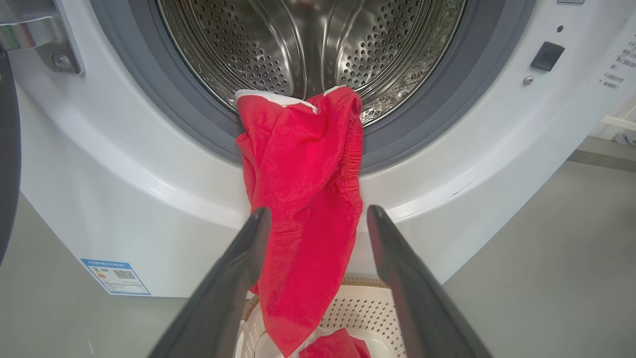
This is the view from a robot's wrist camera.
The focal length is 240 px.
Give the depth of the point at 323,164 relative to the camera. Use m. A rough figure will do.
Its depth is about 0.25m.

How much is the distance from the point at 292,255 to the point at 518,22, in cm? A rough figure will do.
Close to 30cm.

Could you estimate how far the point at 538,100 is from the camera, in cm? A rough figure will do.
I'd estimate 23cm.

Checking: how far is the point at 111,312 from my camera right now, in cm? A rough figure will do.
The camera is 41cm from the point at 111,312.

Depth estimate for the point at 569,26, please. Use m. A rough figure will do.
Estimated at 0.18m.

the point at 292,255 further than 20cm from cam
Yes.

